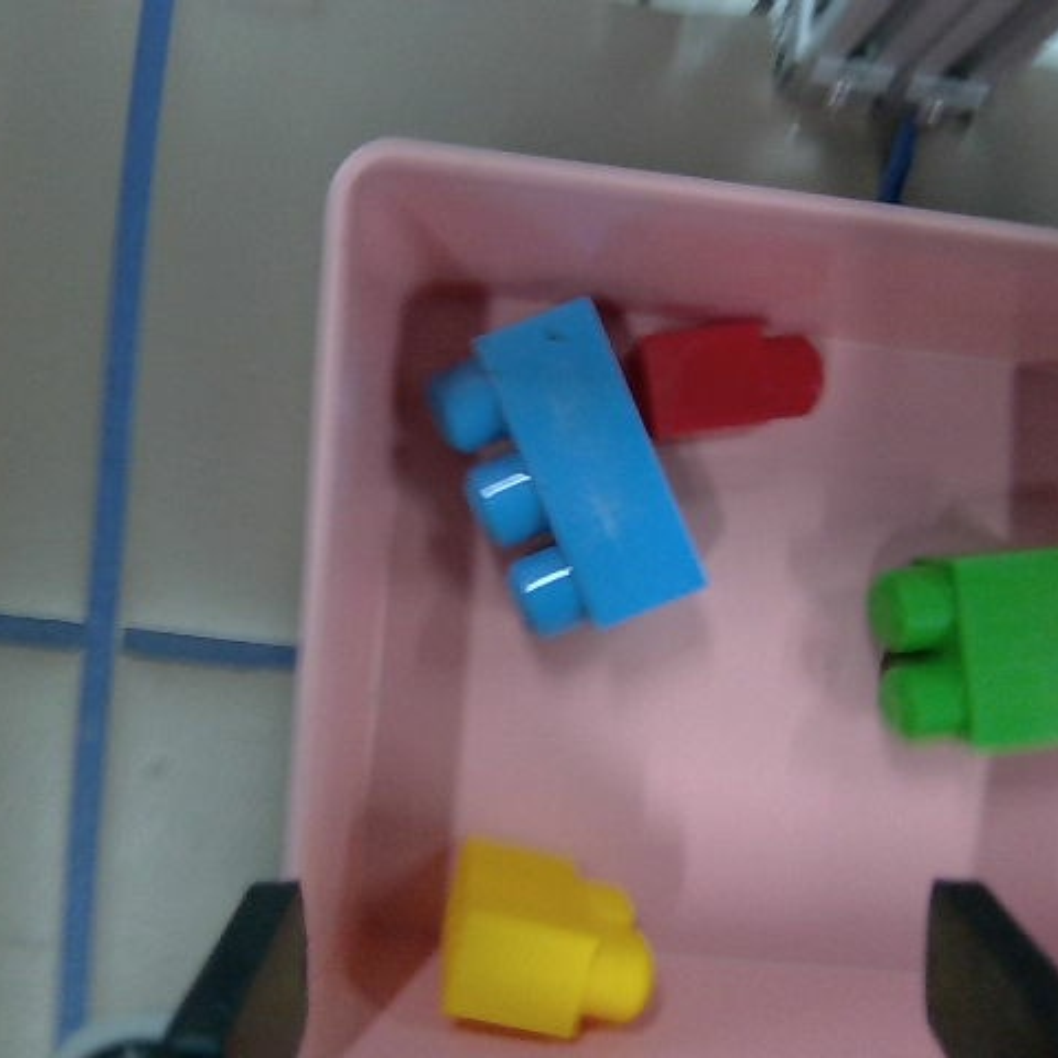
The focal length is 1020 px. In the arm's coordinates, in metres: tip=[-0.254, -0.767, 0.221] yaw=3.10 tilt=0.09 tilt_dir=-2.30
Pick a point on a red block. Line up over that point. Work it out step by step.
Red block: at (721, 375)
Spot straight below the gripper: (544, 666)
Gap right in the picture: about 0.058 m
Gap up in the picture: about 0.102 m
Picture right, in the arm's axes = (cos(yaw), sin(yaw)) = (cos(3.10), sin(3.10)) = (-0.999, 0.042)
Picture up, in the arm's axes = (-sin(yaw), cos(yaw)) = (-0.042, -0.999)
Move = gap right * picture right + gap up * picture up = 0.058 * (-0.999, 0.042) + 0.102 * (-0.042, -0.999) = (-0.062, -0.099) m
Target = tip + move = (-0.254, -0.767) + (-0.062, -0.099) = (-0.316, -0.866) m
Length of the move = sqrt((-0.062)^2 + (-0.099)^2) = 0.117 m
Lined up before moving (within 0.02 m)? 0.117 >= 0.02, so no
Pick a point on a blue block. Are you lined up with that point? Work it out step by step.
Blue block: at (578, 479)
Spot straight below the gripper: (544, 666)
Gap right in the picture: about 0.008 m
Gap up in the picture: about 0.068 m
Picture right, in the arm's axes = (cos(yaw), sin(yaw)) = (cos(3.10), sin(3.10)) = (-0.999, 0.042)
Picture up, in the arm's axes = (-sin(yaw), cos(yaw)) = (-0.042, -0.999)
Move = gap right * picture right + gap up * picture up = 0.008 * (-0.999, 0.042) + 0.068 * (-0.042, -0.999) = (-0.011, -0.068) m
Target = tip + move = (-0.254, -0.767) + (-0.011, -0.068) = (-0.265, -0.835) m
Length of the move = sqrt((-0.011)^2 + (-0.068)^2) = 0.069 m
Lined up (within 0.02 m)? 0.069 >= 0.02, so no
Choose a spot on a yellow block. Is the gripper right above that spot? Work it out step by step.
Yellow block: at (545, 948)
Spot straight below the gripper: (544, 666)
Gap right in the picture: about -0.005 m
Gap up in the picture: about -0.072 m
Picture right, in the arm's axes = (cos(yaw), sin(yaw)) = (cos(3.10), sin(3.10)) = (-0.999, 0.042)
Picture up, in the arm's axes = (-sin(yaw), cos(yaw)) = (-0.042, -0.999)
Move = gap right * picture right + gap up * picture up = -0.005 * (-0.999, 0.042) + (-0.072) * (-0.042, -0.999) = (0.008, 0.072) m
Target = tip + move = (-0.254, -0.767) + (0.008, 0.072) = (-0.246, -0.695) m
Length of the move = sqrt(0.008^2 + 0.072^2) = 0.072 m
Lined up (within 0.02 m)? 0.072 >= 0.02, so no
